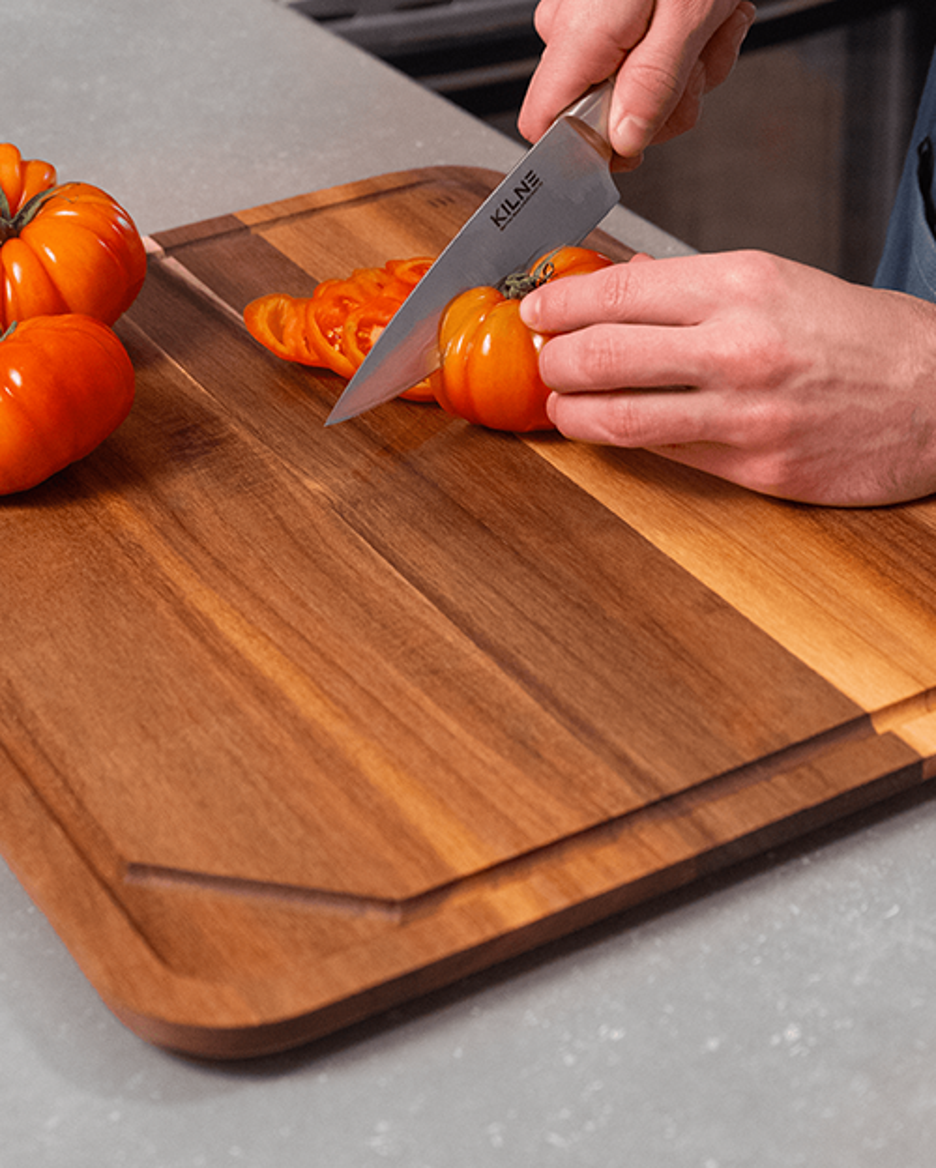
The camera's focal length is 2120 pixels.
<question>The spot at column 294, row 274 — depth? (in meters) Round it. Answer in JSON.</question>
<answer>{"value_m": 1.05}</answer>
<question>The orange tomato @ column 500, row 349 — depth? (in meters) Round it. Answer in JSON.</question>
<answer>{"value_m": 0.91}</answer>
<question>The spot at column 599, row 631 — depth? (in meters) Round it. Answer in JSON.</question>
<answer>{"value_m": 0.82}</answer>
